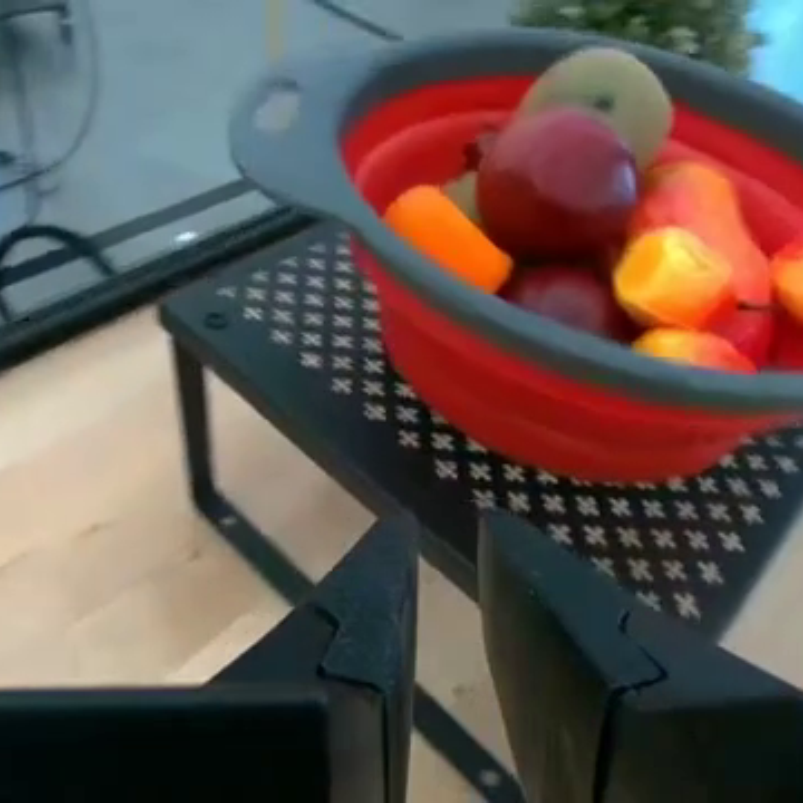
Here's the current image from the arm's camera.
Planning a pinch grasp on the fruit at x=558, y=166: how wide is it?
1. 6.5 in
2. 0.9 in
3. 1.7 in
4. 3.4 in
3
